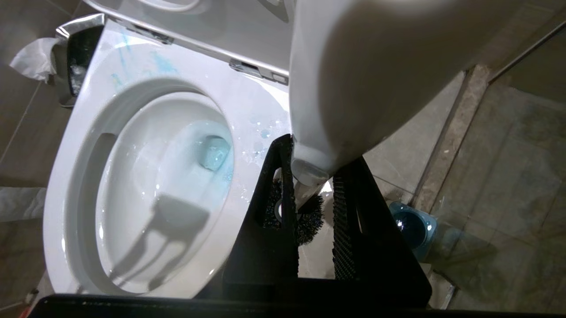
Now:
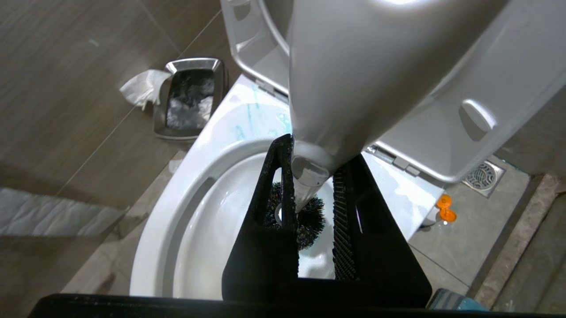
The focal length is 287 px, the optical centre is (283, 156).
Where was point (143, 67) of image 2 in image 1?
[31, 37]
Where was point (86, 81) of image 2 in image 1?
out of view
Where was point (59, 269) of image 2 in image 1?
[30, 256]
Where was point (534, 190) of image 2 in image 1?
[466, 84]
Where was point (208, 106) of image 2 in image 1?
hidden
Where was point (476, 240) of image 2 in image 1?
[416, 148]
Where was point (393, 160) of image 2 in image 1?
[259, 71]
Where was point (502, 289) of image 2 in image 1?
[440, 188]
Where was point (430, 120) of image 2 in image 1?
[245, 11]
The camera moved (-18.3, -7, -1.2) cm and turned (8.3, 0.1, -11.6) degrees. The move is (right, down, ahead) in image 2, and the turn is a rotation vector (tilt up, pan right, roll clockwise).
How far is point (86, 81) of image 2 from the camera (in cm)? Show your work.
In image 1: out of view, so can't triangulate
Depth ≈ 62.4 cm
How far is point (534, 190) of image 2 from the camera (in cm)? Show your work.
In image 1: (466, 84)
Lens distortion: too large to triangulate
Depth ≈ 73.5 cm
